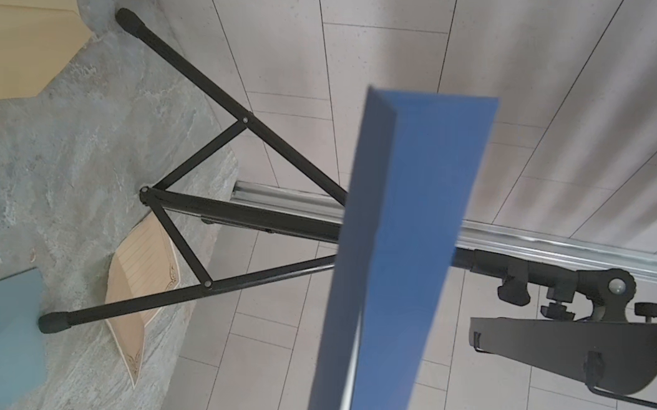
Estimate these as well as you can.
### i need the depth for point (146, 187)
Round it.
Along the camera's viewing axis, point (146, 187) is 47 cm out.

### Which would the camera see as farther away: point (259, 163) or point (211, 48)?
Of point (259, 163) and point (211, 48), the one farther from the camera is point (259, 163).

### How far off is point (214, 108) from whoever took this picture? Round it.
Relative to the camera, point (214, 108) sits at a depth of 63 cm.

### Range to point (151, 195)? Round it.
Relative to the camera, point (151, 195) sits at a depth of 46 cm.

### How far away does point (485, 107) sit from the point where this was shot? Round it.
As far as I can tell, point (485, 107) is 8 cm from the camera.

